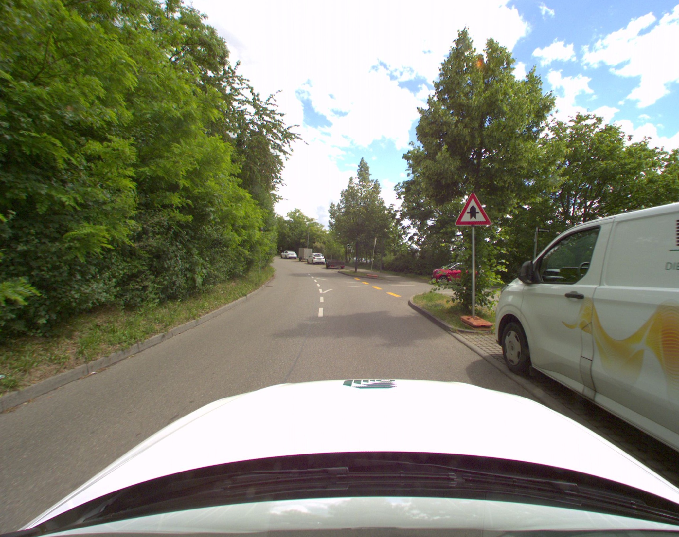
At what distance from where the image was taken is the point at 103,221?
489 cm

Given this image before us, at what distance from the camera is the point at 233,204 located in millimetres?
10125

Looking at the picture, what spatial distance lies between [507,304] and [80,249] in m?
5.71

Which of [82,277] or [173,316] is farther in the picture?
[173,316]

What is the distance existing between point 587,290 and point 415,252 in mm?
23701

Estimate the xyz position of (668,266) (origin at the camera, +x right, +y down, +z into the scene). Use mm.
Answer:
(2277, -12, 2009)

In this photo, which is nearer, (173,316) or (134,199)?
(134,199)

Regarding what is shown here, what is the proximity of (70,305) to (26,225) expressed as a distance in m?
1.26

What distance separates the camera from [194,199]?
24.6ft

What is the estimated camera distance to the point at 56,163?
4360 millimetres

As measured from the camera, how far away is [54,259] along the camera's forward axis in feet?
14.1

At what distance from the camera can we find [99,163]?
184 inches

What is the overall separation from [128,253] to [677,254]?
7520 mm

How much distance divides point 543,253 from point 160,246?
22.3ft

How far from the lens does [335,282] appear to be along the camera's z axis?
64.0 ft

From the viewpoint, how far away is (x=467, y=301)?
26.9 feet

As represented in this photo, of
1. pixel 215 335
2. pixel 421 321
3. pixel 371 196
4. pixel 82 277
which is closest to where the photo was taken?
pixel 82 277

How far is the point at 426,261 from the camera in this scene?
2587 centimetres

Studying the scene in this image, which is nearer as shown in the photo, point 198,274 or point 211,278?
point 198,274

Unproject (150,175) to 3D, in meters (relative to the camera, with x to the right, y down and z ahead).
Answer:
(-3.53, -1.73, 6.26)

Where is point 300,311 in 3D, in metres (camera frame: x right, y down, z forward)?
(-1.07, 1.23, 9.42)

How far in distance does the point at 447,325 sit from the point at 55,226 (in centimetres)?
661

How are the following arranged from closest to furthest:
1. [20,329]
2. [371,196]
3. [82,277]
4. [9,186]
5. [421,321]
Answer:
[9,186], [20,329], [82,277], [421,321], [371,196]
